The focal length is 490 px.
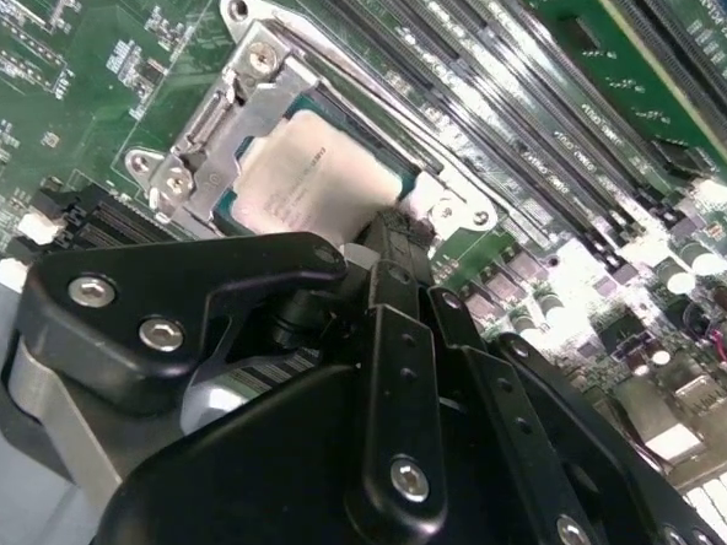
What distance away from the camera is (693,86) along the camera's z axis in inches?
5.09

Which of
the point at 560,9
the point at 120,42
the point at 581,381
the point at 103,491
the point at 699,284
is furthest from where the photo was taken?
the point at 581,381

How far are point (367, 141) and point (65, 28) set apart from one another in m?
0.089

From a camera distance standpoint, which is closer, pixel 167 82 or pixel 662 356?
pixel 167 82

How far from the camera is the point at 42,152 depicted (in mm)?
149

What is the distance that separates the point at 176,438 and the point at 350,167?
9.5cm

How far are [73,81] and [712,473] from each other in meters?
0.243

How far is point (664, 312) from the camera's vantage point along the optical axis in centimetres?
17.8

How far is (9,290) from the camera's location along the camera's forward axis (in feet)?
0.540

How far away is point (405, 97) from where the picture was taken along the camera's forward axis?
0.139 metres

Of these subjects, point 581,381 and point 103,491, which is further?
point 581,381

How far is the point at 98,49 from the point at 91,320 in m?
0.104

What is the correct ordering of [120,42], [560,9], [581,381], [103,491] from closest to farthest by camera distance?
[103,491]
[560,9]
[120,42]
[581,381]

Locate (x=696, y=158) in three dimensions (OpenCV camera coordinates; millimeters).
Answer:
(87, -30, 126)

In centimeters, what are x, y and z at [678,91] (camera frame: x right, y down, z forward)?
(7.0, -4.1, 10.8)

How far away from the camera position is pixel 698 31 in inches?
5.15

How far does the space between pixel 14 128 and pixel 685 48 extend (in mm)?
191

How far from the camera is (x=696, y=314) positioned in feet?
0.542

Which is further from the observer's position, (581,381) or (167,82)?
(581,381)

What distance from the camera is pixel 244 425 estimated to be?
0.220 feet

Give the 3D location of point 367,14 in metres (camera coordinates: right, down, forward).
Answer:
(0.001, -0.068, 0.128)

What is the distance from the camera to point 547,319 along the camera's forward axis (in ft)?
0.561

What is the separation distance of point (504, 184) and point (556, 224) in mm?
24
